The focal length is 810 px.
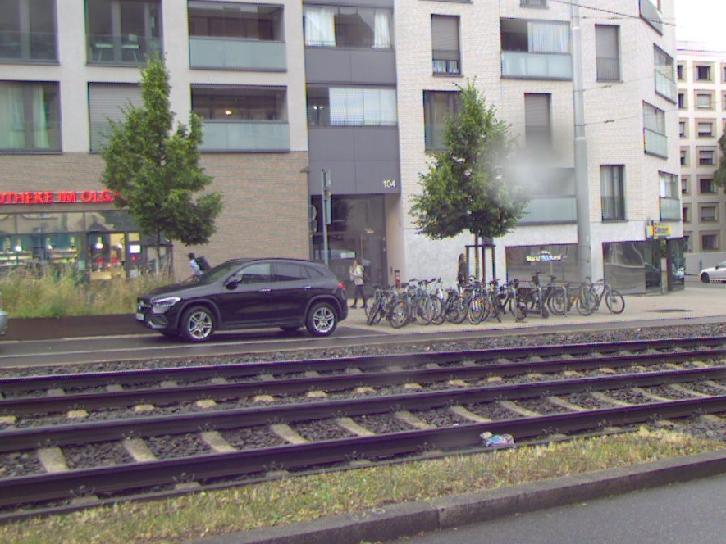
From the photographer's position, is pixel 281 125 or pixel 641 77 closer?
pixel 281 125

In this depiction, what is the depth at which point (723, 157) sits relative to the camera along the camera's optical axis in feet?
251

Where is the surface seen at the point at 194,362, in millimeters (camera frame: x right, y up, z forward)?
(-2156, -1108, 10411)

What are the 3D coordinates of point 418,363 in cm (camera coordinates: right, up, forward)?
(81, -127, 1172)

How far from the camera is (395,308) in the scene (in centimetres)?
1934

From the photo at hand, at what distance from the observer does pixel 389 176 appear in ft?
101

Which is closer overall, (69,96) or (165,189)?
(165,189)

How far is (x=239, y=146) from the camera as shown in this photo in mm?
28983

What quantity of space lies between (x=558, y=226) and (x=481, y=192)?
11.2 meters

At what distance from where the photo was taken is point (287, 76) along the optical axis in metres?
29.4

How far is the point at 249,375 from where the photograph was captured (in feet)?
30.2

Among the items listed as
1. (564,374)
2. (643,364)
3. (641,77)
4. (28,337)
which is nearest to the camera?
(564,374)

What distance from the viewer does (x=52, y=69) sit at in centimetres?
2689

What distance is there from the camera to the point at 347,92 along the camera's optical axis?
30.4 m

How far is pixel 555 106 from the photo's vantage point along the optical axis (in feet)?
108

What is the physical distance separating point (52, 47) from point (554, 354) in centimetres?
2200

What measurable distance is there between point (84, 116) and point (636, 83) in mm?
22672

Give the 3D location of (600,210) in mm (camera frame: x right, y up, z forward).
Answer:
(10143, 2563, 34159)

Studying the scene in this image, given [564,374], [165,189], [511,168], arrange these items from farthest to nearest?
[511,168] > [165,189] > [564,374]

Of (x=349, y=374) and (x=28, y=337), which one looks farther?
(x=28, y=337)

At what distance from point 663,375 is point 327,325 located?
28.6 ft

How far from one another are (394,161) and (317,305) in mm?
14626

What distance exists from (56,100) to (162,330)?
45.2 feet
